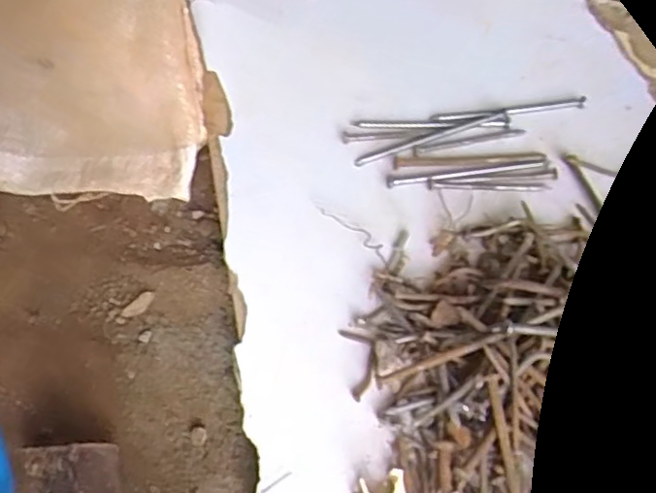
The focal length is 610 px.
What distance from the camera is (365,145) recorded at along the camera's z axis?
15.74 inches

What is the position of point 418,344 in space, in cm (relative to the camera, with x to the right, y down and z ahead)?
(4.6, 4.9, 31.0)

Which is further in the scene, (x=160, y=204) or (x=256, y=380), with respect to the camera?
(x=160, y=204)

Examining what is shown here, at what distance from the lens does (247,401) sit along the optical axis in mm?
313

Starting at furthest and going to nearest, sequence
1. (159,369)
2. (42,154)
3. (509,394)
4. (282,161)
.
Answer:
(42,154)
(282,161)
(159,369)
(509,394)

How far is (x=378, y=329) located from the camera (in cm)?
33.0

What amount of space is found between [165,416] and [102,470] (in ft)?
0.142

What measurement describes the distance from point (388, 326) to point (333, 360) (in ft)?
0.114

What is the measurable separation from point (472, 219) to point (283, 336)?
13.3cm

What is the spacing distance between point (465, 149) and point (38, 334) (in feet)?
0.933

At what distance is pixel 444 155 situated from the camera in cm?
39.5

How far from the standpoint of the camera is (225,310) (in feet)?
1.165

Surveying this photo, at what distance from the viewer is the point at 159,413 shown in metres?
0.326

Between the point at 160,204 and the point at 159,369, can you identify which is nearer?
the point at 159,369

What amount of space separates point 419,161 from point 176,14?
0.183 metres

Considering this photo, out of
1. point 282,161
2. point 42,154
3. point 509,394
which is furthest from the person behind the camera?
point 42,154

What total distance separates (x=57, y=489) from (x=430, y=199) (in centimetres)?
25.1

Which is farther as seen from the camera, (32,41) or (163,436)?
(32,41)

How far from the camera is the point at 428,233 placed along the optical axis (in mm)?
365

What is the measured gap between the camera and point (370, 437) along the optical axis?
0.993 ft

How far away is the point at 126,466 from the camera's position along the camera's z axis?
12.23 inches

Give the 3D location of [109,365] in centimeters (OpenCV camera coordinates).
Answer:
(-12.1, 6.6, 34.0)

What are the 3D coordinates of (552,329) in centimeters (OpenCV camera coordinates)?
(11.0, 4.1, 30.1)
